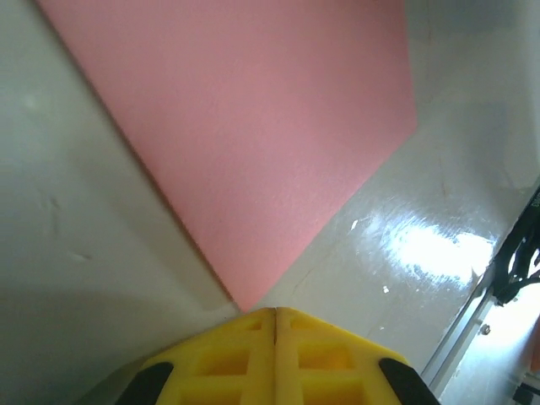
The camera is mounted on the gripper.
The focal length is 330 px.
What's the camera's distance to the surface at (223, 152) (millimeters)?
about 75 millimeters
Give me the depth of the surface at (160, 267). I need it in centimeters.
about 7.2 centimeters
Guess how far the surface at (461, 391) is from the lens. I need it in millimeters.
about 307 millimeters
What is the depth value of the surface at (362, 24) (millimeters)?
about 96 millimeters
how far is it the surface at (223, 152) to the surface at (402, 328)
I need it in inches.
about 5.9 inches
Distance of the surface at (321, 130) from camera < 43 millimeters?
no
